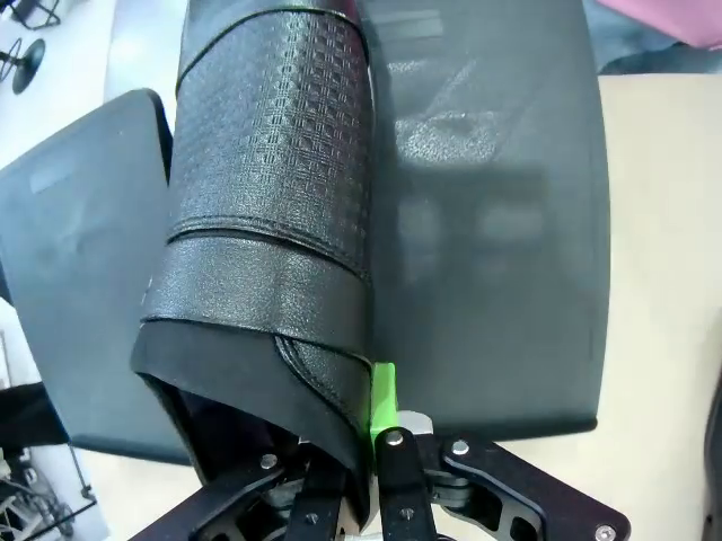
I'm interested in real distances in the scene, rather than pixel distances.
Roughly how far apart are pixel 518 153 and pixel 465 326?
0.295ft

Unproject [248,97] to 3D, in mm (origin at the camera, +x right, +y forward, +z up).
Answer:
(-31, 103, 49)

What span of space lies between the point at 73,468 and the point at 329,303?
2.07 m

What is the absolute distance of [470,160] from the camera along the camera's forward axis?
18.5 cm

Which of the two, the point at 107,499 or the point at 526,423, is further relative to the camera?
the point at 107,499

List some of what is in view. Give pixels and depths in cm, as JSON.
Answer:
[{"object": "stand", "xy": [495, 248], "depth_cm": 19.2}]

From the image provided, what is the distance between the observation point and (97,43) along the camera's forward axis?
1.57 m

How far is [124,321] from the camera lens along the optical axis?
0.783 ft

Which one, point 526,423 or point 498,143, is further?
point 526,423

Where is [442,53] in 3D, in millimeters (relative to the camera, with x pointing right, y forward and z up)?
(38, 174, 107)

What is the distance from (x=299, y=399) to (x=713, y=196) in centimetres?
33.7

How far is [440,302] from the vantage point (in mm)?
204

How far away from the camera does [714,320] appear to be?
236 mm

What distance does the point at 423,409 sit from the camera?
0.22m

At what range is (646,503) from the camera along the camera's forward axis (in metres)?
0.25

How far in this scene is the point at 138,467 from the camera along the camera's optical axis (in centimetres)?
34.9

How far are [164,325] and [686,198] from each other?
338 mm

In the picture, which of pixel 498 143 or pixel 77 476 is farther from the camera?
pixel 77 476
